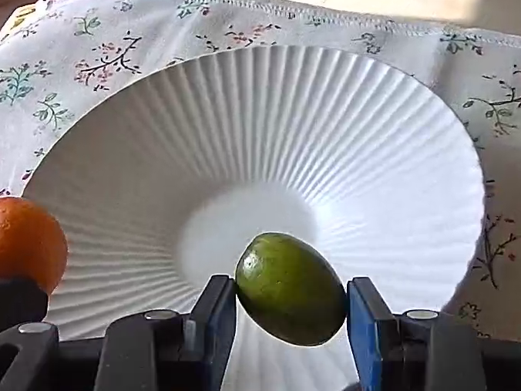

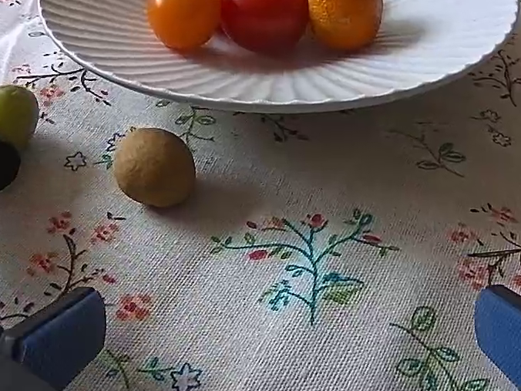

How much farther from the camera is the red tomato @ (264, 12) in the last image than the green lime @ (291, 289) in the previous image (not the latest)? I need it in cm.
9.6

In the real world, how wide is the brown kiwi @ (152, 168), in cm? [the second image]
2.7

